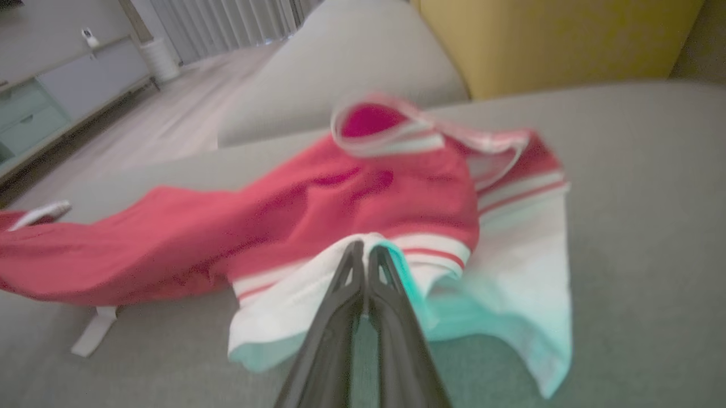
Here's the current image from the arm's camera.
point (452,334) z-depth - 16.2 cm.
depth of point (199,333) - 20.0 cm.
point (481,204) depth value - 17.6 cm.
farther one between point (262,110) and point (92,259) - Point (262,110).
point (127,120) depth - 213.6 cm.
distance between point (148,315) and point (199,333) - 5.9 cm.
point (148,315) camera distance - 22.0 cm.
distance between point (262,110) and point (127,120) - 232.8 cm.
